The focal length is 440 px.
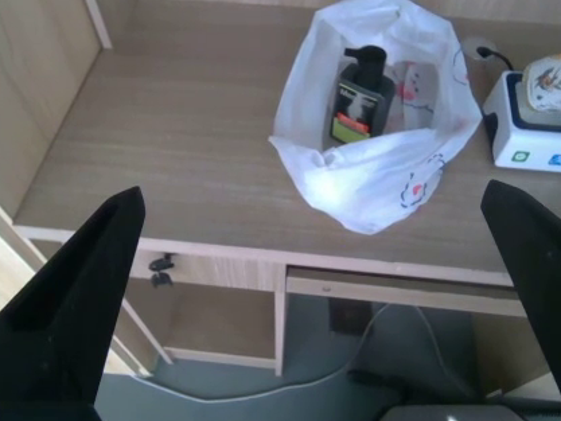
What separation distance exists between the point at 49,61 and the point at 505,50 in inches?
25.91

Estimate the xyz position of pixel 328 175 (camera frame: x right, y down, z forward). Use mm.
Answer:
(46, -33, 431)

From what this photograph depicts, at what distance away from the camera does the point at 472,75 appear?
26.52 inches

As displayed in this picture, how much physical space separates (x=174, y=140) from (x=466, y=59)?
1.506 feet

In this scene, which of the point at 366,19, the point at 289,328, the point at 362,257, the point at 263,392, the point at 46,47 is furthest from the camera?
the point at 289,328

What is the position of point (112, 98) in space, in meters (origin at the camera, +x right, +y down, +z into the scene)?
(-0.235, -0.156, 0.622)

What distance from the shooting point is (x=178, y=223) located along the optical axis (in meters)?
0.507

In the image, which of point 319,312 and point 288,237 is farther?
point 319,312

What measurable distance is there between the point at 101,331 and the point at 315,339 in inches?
42.90

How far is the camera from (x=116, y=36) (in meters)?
0.690

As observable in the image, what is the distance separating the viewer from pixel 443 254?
0.497 meters

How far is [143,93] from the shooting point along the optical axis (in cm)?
62.9

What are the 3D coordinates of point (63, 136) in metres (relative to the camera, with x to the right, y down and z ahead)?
(-0.283, -0.096, 0.579)

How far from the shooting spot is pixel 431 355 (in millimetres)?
1115

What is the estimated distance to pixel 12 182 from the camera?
19.73 inches

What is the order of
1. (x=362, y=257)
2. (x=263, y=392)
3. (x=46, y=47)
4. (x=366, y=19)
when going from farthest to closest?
(x=263, y=392) → (x=366, y=19) → (x=46, y=47) → (x=362, y=257)

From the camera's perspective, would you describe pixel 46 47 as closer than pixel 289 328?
Yes

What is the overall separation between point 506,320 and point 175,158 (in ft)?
2.768

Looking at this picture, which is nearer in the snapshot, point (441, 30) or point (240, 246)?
point (240, 246)

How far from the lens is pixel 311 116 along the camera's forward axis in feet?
1.814

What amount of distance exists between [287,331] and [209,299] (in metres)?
0.225

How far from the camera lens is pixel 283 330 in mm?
795

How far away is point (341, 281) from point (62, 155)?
390mm
